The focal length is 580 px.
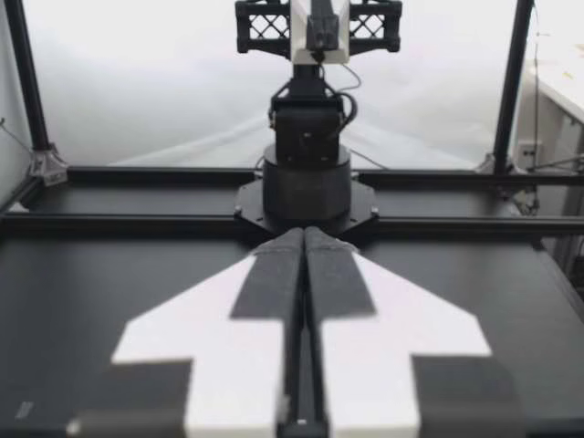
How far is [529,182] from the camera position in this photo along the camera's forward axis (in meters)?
0.905

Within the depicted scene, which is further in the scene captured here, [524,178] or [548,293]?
[524,178]

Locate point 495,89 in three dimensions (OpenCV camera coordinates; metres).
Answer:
(0.315, -0.214, 0.986)

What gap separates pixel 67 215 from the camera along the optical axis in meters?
0.787

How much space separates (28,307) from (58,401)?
0.160m

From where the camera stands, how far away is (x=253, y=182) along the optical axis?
852 millimetres

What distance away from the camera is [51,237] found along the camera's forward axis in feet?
2.514

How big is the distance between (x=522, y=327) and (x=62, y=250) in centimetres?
55.4

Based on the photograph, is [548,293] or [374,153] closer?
[548,293]

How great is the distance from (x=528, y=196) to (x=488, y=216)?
0.153 metres

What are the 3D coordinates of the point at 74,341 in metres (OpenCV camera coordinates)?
(-0.237, 0.127, 0.584)

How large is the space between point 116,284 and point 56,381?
15.6 centimetres

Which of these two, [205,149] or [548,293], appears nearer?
[548,293]

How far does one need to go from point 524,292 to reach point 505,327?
7.1cm

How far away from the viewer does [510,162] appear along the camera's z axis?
913 millimetres

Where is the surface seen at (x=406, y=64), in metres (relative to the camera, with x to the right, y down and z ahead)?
(0.160, -0.252, 0.967)

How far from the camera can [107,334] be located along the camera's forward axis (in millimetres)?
593

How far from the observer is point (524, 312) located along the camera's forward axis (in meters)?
0.623

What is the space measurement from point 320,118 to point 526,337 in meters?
0.324

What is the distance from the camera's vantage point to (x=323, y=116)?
2.200 ft

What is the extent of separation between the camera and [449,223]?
2.534ft
